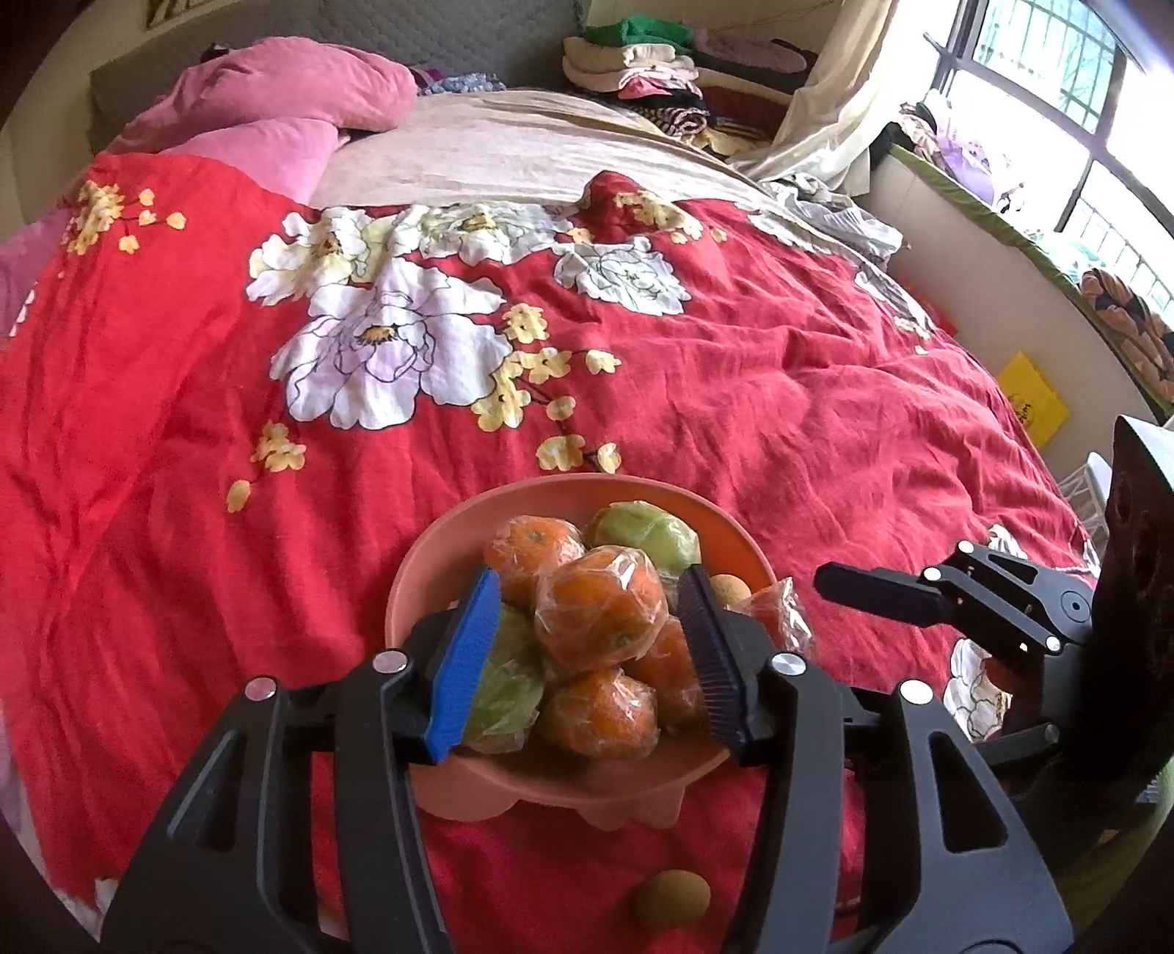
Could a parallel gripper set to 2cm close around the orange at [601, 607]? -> No.
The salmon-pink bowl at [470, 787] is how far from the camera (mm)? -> 118mm.
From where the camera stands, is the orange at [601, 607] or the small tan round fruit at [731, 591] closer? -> The orange.
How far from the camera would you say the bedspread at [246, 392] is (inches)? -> 8.3in.
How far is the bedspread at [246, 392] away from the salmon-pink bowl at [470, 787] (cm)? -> 24.0cm.
